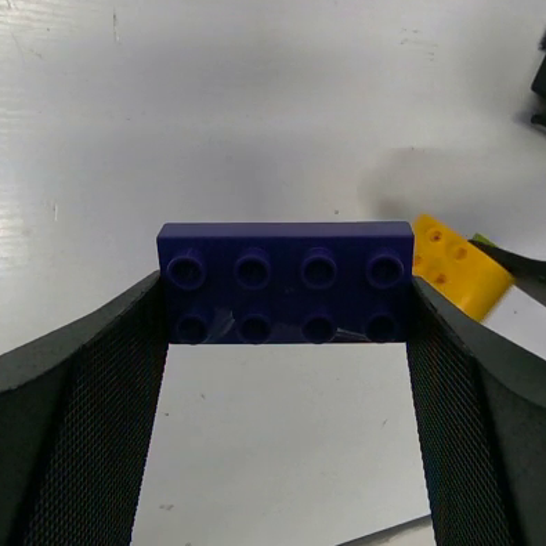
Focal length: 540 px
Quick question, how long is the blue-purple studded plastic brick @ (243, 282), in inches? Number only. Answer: 2.4
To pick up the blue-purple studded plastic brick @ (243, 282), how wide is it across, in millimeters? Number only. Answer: 30
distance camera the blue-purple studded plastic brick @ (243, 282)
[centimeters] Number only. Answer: 12.8
